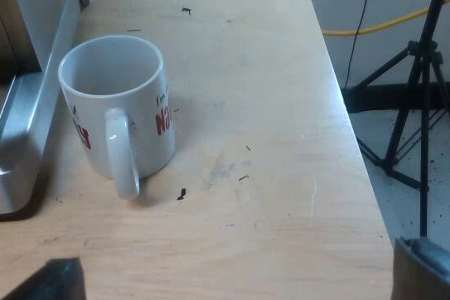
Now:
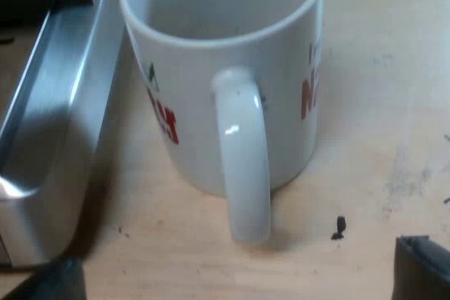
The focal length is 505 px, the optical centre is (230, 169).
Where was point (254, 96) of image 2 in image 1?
[125, 121]
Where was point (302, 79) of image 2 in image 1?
[155, 113]
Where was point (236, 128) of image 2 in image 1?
[115, 136]
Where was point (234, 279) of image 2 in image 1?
[122, 221]
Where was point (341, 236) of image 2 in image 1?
[182, 198]
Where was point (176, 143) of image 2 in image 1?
[90, 148]
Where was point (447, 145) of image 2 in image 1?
[246, 151]
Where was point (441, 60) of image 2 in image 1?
[251, 105]
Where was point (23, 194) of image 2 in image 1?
[3, 172]
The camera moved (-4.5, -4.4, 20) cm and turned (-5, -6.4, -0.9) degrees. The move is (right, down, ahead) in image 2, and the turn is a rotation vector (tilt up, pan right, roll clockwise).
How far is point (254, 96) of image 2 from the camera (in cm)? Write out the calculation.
Same point in image 1: (125, 121)
Lens distortion: small
Without the rotation = (125, 121) rotated by (5, 6.4, 0.9) degrees = (183, 76)
Parallax in x = 183 − 254 = -71 px
Pixels from centre = 183 − 230 = -47 px
Depth = (focal length × move right − pixels from centre × move ahead) / parallax = (505 × (-4.5) − (-47) × 20) / (-71) = (-2272.5 − (-940)) / (-71) = -1332.5 / (-71) = 18.8 cm
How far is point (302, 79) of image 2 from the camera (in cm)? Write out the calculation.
Same point in image 1: (155, 113)
Lens distortion: small
Without the rotation = (155, 113) rotated by (5, 6.4, 0.9) degrees = (213, 68)
Parallax in x = 213 − 302 = -89 px
Pixels from centre = 213 − 230 = -17 px
Depth = (focal length × move right − pixels from centre × move ahead) / parallax = (505 × (-4.5) − (-17) × 20) / (-89) = (-2272.5 − (-340)) / (-89) = -1932.5 / (-89) = 21.7 cm
